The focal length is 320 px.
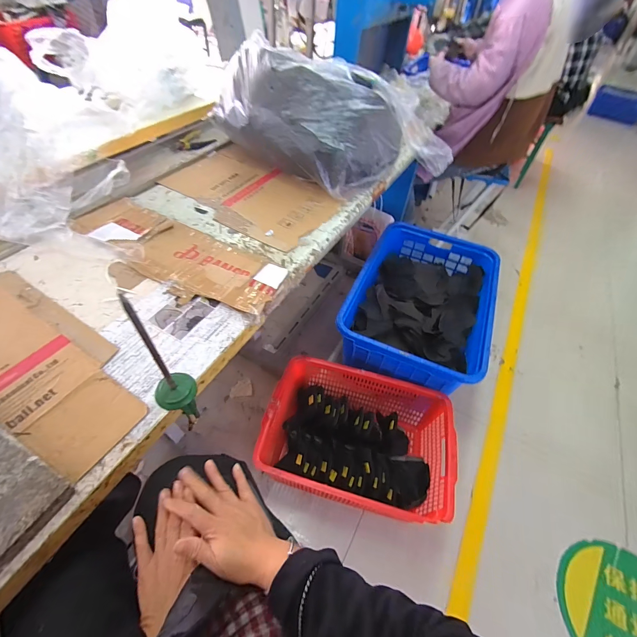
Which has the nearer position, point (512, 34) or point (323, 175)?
point (323, 175)

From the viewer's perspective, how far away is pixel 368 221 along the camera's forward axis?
1.68m

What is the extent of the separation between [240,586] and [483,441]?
116.7cm

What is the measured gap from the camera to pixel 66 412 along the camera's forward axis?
19.36 inches

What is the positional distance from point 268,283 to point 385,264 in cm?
98.8

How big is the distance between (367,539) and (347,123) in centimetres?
123.5

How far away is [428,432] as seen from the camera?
3.828 feet

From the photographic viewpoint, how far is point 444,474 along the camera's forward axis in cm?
97.9

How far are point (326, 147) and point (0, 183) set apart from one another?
0.77m

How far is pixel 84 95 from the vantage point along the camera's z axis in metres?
1.14

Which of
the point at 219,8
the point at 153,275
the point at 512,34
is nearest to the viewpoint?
the point at 153,275

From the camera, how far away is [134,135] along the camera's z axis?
1037 mm

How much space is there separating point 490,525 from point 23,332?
1386 mm

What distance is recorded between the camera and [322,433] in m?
1.13

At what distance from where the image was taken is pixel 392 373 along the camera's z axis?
1.16m

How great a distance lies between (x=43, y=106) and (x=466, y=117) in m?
1.52

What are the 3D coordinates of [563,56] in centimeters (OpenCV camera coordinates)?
(95.9, -102.6, 126.8)

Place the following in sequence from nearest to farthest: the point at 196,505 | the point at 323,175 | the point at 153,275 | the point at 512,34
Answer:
the point at 196,505 → the point at 153,275 → the point at 323,175 → the point at 512,34

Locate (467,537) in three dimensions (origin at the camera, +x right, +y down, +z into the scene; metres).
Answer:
(0.485, 0.710, 1.053)

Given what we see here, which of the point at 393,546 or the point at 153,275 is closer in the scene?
the point at 153,275

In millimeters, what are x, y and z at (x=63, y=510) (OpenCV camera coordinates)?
(-327, 246, 415)

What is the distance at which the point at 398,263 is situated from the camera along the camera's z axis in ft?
5.00
